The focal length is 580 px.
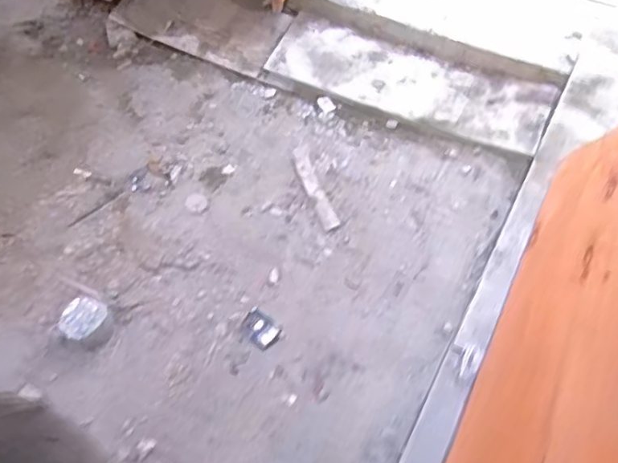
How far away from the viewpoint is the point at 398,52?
199.6 centimetres

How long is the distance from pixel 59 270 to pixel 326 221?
2.523ft

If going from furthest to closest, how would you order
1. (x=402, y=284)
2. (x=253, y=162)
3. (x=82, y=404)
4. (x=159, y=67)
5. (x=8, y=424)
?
(x=159, y=67) > (x=253, y=162) > (x=402, y=284) > (x=82, y=404) > (x=8, y=424)

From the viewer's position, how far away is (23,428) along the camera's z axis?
0.87m

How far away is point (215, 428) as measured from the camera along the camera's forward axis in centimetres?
142.5

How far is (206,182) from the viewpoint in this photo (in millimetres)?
1764

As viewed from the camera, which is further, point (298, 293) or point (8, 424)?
point (298, 293)

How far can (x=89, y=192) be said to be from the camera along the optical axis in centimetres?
174.5

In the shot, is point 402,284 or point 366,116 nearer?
point 402,284

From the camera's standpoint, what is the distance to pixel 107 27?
2.08 metres

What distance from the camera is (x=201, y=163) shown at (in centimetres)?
180.1

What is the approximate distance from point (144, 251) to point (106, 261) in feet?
0.35

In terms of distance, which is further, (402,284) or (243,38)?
(243,38)

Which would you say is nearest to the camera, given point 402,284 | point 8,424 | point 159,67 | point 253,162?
point 8,424

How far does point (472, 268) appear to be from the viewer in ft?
5.12

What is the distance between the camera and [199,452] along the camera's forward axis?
139.5 centimetres

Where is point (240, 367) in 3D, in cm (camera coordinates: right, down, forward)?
(-17.5, 34.8, 149.6)

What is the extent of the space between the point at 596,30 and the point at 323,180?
1.30m

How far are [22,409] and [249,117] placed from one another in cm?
123.8

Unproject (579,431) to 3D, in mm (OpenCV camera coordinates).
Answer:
(449, 333, 987)

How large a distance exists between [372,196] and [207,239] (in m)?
0.50

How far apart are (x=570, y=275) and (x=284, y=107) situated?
41.07 inches

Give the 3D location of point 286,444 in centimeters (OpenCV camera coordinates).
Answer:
(-5.4, 51.5, 141.3)
